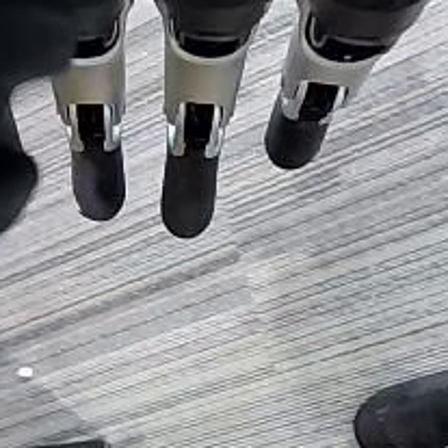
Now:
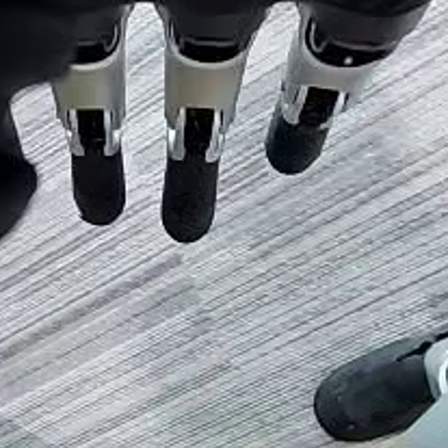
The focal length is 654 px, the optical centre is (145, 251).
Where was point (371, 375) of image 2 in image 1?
[417, 400]
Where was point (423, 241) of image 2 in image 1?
out of view
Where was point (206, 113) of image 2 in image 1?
on the gripper
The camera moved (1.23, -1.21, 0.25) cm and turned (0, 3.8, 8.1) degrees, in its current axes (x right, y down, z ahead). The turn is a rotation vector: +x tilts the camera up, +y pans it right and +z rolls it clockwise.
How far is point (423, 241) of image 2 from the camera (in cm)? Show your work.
In image 1: out of view, so can't triangulate
Estimated depth ≈ 54.4 cm
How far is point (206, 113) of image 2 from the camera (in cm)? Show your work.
In image 1: it moves with the camera, so can't triangulate
Estimated depth ≈ 15.8 cm
